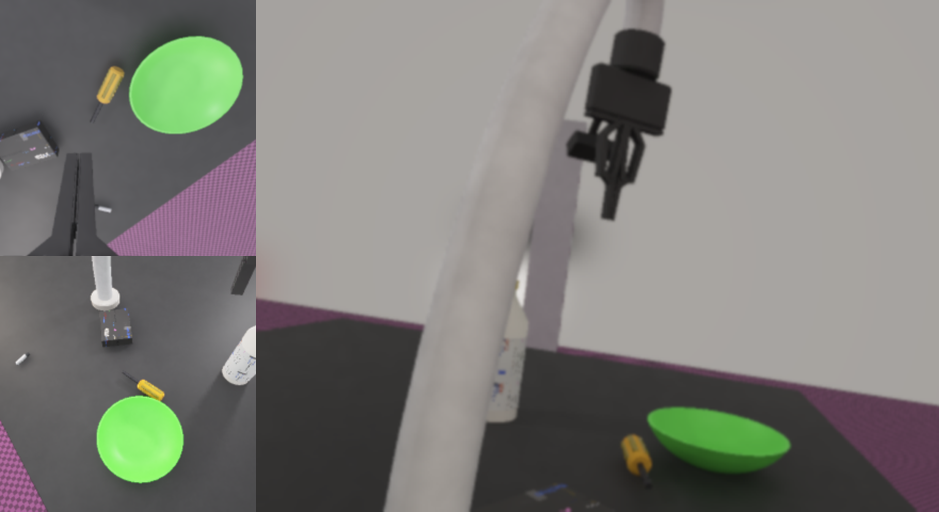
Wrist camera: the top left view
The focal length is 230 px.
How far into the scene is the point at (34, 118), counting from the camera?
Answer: 43.5 cm
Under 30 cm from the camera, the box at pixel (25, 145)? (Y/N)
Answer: N
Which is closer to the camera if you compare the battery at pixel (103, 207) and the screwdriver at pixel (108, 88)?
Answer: the screwdriver
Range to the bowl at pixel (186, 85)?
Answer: 42.7 cm
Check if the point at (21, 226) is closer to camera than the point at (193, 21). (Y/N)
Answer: N
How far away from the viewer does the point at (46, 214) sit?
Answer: 62.5 cm
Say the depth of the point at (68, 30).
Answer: 34.3 cm
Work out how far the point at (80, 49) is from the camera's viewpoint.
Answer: 36.5 cm
